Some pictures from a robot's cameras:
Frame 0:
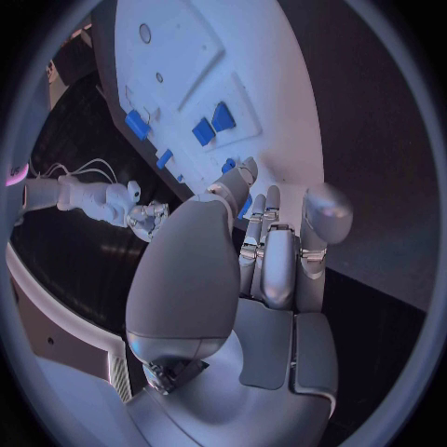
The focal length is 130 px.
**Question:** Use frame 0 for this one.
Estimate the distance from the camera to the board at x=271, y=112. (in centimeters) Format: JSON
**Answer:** {"estimate_cm": 8.8}

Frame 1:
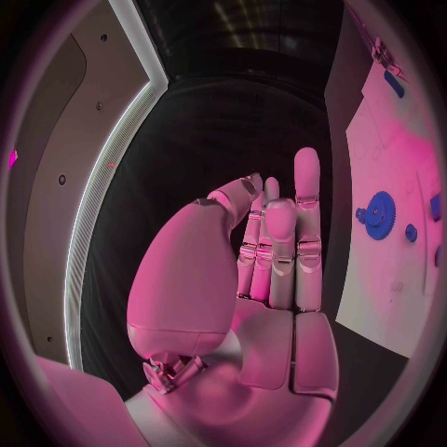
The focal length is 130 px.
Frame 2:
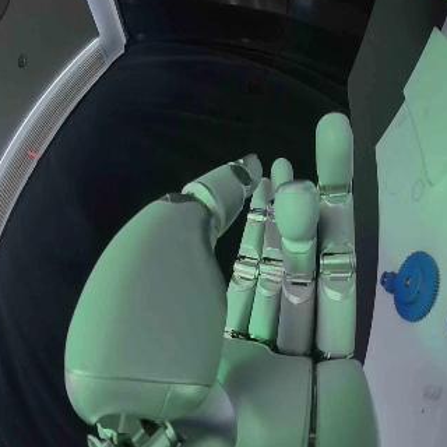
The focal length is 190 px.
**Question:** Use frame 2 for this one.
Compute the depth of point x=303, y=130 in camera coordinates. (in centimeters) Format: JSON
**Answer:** {"estimate_cm": 71.9}

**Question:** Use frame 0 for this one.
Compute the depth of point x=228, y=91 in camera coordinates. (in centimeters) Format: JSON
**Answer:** {"estimate_cm": 8.7}

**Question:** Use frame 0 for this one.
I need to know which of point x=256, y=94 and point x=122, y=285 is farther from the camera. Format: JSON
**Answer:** {"estimate": "point x=122, y=285"}

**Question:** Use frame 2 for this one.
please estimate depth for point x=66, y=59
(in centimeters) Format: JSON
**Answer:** {"estimate_cm": 80.6}

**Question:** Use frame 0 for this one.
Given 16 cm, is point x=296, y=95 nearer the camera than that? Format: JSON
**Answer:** {"estimate": true}

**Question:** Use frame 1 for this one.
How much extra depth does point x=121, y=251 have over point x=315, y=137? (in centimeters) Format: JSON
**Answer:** {"estimate_cm": 14.2}

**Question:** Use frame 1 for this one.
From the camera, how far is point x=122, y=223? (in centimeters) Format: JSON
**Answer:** {"estimate_cm": 74.6}

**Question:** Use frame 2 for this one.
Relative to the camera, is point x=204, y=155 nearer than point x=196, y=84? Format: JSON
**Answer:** {"estimate": true}

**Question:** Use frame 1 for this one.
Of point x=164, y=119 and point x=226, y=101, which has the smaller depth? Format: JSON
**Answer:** {"estimate": "point x=226, y=101"}

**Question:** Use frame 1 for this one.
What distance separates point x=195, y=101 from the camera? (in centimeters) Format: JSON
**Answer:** {"estimate_cm": 83.9}

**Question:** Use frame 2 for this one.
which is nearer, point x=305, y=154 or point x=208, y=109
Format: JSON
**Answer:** {"estimate": "point x=305, y=154"}

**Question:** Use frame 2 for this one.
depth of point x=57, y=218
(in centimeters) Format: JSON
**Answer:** {"estimate_cm": 68.2}

